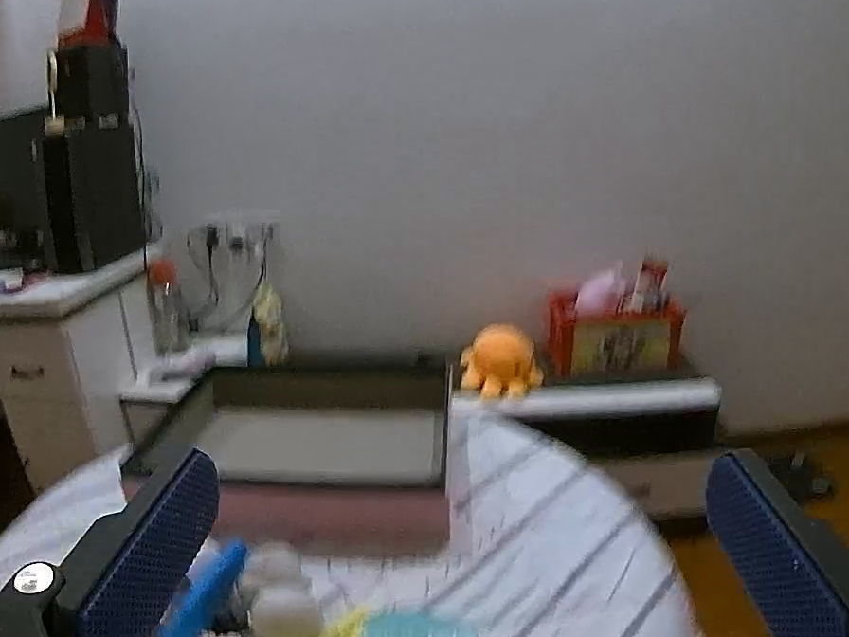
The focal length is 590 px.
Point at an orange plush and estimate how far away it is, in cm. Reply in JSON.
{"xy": [499, 365], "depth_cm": 129.7}
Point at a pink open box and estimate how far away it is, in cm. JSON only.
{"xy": [319, 445], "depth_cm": 54.2}
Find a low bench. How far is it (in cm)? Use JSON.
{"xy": [594, 398], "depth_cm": 127.7}
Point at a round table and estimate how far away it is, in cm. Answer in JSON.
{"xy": [594, 597], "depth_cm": 33.9}
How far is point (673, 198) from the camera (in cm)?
148.9
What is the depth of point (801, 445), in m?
1.64
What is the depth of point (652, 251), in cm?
152.7
